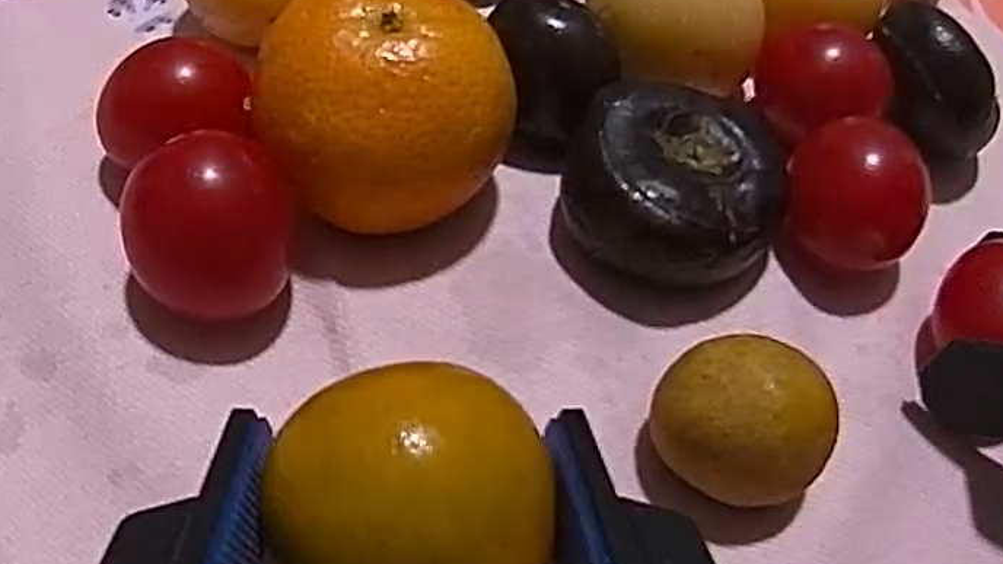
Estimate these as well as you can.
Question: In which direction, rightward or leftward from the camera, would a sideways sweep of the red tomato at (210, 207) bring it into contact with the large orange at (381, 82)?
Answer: Rightward.

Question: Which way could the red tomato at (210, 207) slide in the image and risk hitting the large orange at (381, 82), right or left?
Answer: Right.

